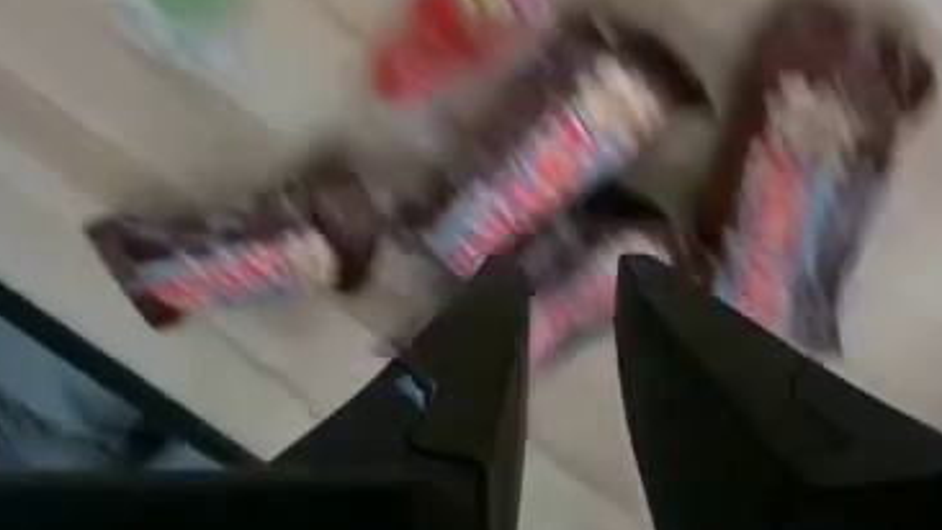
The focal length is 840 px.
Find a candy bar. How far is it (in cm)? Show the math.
Pixel: (832, 93)
Edges: (724, 137), (878, 194)
Apparent size = √((878 - 724)² + (194 - 137)²) = 164 px
Actual size ≈ 3.3 cm
Depth = focal length × actual size / apparent size = 840 × 3.3 / 164 = 16.9 cm
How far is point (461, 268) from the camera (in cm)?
20.8
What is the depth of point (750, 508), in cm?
6.7
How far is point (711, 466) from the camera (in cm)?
7.5
